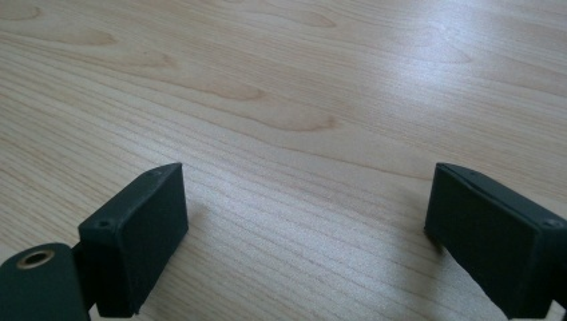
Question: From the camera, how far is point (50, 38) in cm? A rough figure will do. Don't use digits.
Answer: Fifteen centimetres.

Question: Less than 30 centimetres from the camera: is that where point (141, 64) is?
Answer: Yes.

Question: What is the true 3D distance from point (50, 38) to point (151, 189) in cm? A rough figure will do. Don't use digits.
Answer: Thirteen centimetres.

